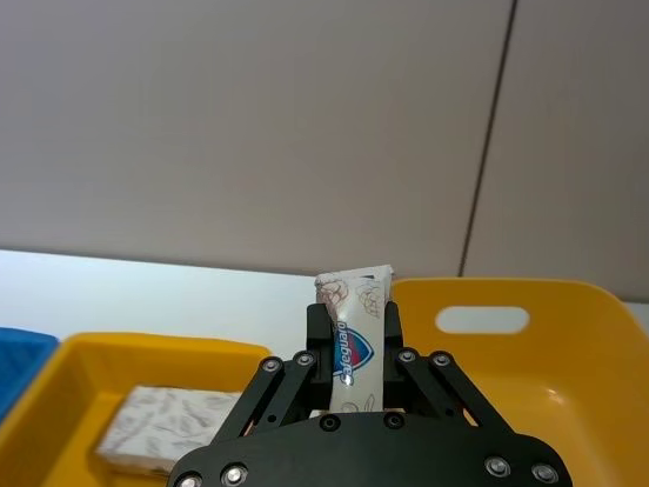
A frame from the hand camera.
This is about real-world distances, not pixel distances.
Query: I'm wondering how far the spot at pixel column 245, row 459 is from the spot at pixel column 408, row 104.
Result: 397 millimeters
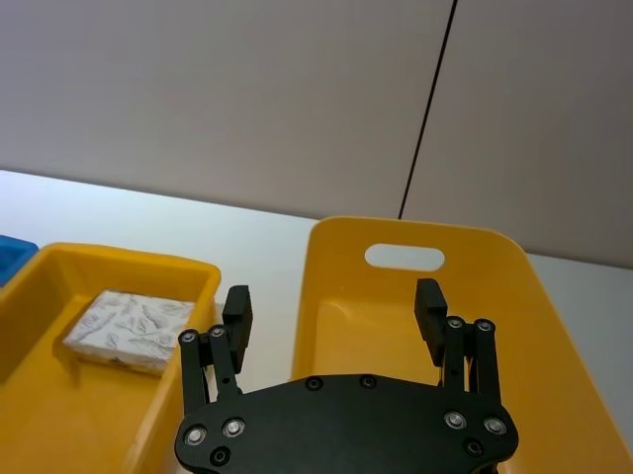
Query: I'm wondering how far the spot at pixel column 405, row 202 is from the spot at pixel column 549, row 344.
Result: 266 millimeters
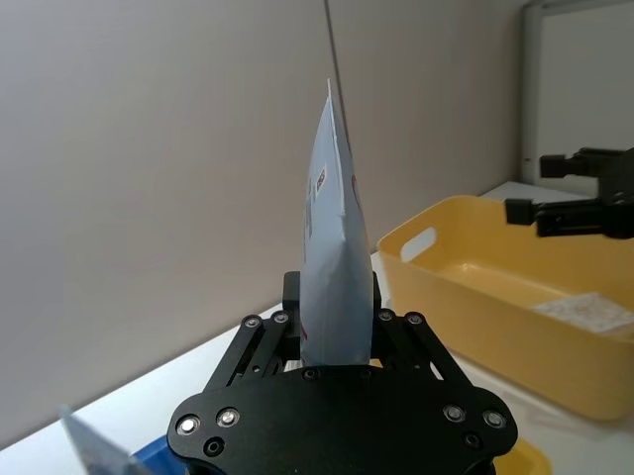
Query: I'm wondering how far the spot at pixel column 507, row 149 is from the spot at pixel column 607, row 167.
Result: 741 millimeters
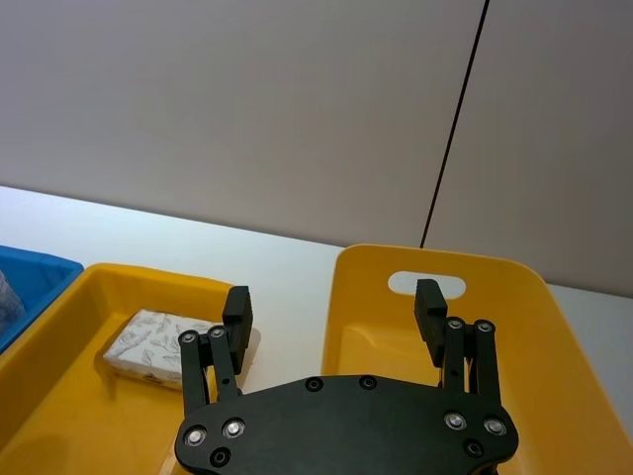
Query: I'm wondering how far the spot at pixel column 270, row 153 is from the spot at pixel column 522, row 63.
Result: 306 millimeters
